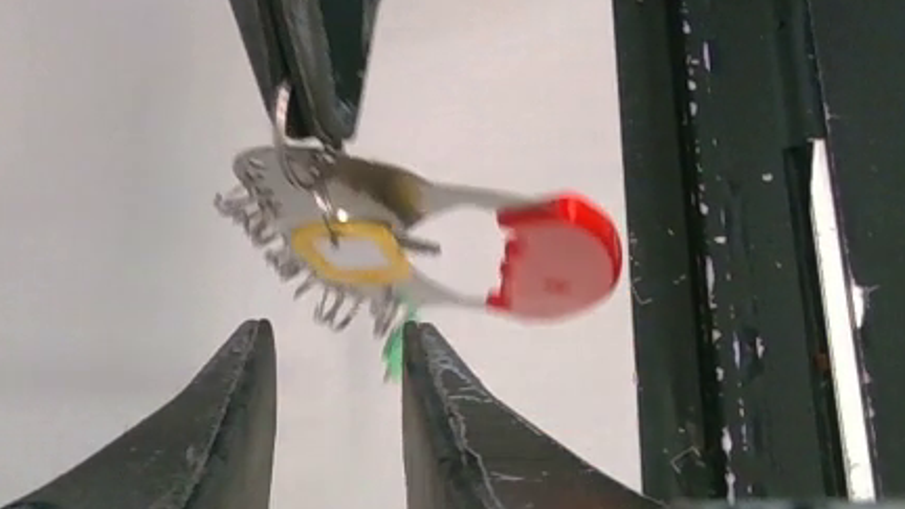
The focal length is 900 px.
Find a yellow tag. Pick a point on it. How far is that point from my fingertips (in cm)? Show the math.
Where the fingertips would meet: at (336, 339), depth: about 14.9 cm
Yellow tag: at (350, 250), depth: about 19.0 cm
Forward = object depth - fingertip depth = 19.0 - 14.9 = 4.1 cm
Right of the fingertips: about 0.3 cm
Down from the fingertips: about -1.4 cm
Straight-line distance = sqrt(forward^2 + right^2 + down^2) = sqrt(4.1^2 + 0.3^2 + (-1.4)^2) = 4.3 cm
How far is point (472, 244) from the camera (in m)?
0.463
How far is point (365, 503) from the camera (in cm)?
43.9
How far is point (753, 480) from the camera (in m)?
0.393
